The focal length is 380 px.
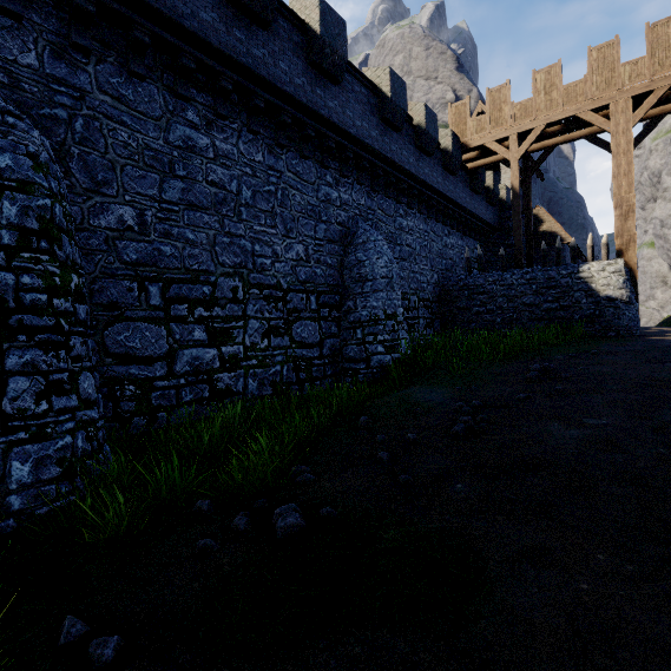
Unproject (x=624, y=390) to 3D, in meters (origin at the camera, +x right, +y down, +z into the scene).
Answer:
(5.87, 1.12, 7.87)

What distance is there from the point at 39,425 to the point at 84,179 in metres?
4.50

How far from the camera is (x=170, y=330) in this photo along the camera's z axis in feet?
26.3

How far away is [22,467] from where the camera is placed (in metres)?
4.58

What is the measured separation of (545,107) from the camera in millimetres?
17011

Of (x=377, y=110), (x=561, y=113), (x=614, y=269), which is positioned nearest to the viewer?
(x=377, y=110)

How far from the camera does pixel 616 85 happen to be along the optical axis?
50.6ft

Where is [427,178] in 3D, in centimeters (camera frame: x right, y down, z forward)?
(421, -726, 1732)

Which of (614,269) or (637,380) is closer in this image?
(637,380)

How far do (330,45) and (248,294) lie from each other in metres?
7.90

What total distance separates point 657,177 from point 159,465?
76.5 meters

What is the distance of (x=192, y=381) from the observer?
27.7 ft

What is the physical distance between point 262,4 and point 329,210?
5474mm

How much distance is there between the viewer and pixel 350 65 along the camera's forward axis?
12.6m

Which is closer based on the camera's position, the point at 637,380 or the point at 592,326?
the point at 637,380

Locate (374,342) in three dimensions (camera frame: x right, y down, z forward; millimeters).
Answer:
(1248, 214, 12382)

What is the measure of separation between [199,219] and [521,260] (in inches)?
594

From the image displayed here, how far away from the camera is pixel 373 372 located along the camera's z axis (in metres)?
12.3

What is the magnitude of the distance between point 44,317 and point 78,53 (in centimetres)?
520

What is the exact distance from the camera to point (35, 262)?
5.04 metres

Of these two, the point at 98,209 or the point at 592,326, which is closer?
the point at 98,209

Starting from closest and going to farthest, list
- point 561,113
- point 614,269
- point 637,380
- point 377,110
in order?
1. point 637,380
2. point 377,110
3. point 614,269
4. point 561,113

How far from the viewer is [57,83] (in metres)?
6.39
